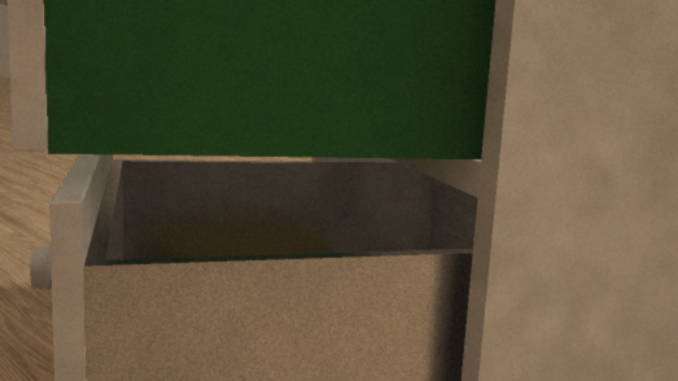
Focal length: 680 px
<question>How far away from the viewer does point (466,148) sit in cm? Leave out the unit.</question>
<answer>32.1</answer>
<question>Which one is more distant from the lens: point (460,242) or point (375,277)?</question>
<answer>point (460,242)</answer>
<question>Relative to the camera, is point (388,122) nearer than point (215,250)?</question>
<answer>Yes.</answer>
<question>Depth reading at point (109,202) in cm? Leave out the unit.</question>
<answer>40.3</answer>
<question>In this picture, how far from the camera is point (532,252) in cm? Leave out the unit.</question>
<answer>31.0</answer>
